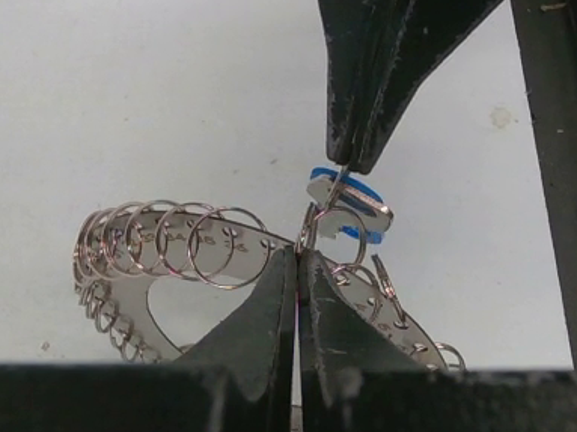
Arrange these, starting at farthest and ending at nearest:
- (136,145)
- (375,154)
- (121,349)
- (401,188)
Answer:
(136,145)
(401,188)
(121,349)
(375,154)

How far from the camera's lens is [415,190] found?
0.296 m

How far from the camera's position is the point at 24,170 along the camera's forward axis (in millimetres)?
325

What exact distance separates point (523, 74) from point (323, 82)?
0.108 metres

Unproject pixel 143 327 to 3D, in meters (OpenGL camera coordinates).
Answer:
(-0.062, -0.048, -0.257)

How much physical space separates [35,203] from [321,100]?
16.3cm

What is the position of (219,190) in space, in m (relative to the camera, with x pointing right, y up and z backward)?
(-0.036, 0.014, -0.307)

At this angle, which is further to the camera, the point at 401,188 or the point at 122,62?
the point at 122,62

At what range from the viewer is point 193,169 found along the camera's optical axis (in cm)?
31.3

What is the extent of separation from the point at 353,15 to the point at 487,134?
219 mm

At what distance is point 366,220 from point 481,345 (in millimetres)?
134

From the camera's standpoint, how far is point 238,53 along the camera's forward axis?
0.332 m

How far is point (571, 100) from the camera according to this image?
31.0 centimetres

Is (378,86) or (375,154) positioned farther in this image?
(375,154)

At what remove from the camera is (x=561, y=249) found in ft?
0.928

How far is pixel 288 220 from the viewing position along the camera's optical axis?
29.7 centimetres

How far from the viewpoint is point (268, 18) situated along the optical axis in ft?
1.108

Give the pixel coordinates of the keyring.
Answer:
(158, 244)
